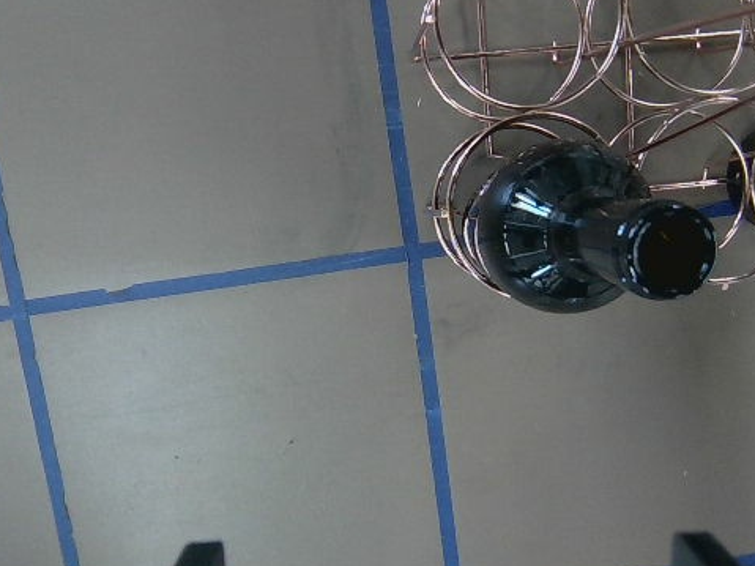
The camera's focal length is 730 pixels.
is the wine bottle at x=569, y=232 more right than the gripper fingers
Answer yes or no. yes
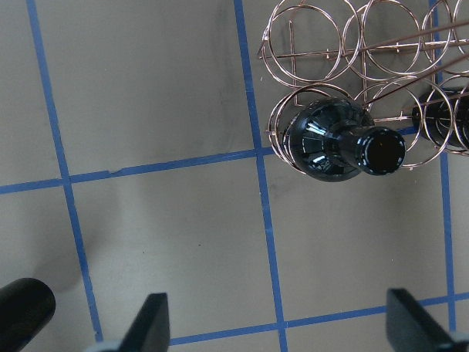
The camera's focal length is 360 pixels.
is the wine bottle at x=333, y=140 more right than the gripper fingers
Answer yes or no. yes
